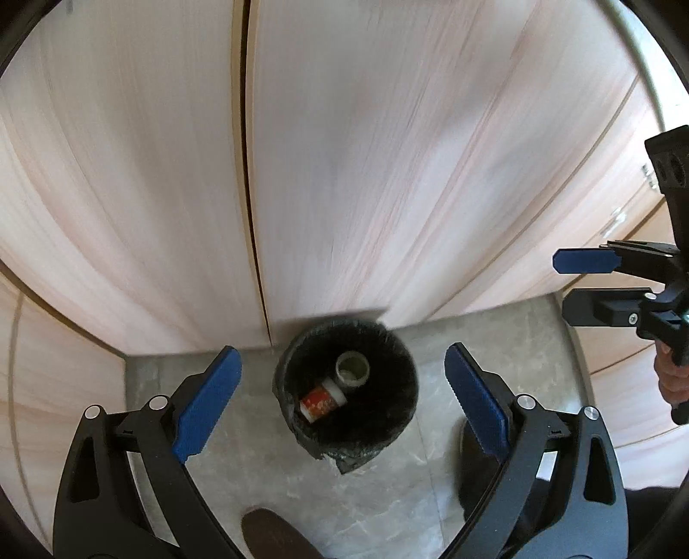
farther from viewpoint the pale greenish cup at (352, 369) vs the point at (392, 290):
pale greenish cup at (352, 369)
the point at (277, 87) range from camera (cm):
10.9
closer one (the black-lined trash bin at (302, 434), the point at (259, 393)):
black-lined trash bin at (302, 434)
